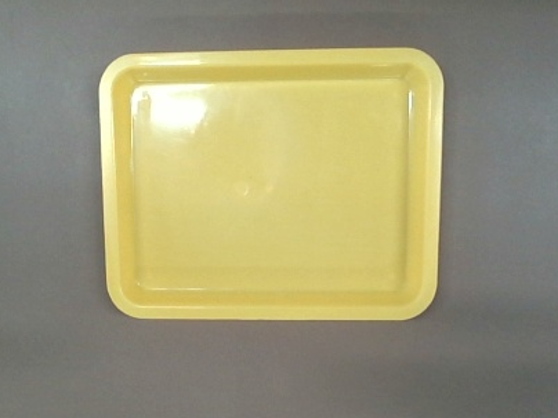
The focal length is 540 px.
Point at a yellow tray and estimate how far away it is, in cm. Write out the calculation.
Pixel: (274, 177)
Edges: (104, 184), (439, 184)
Apparent span = 439 - 104 = 335 px
Actual span ~ 33.5 cm
Depth = focal length * actual span / apparent span = 540 * 33.5 / 335 = 54.0 cm
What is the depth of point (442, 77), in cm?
50.7
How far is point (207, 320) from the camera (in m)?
0.576
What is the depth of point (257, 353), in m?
0.576
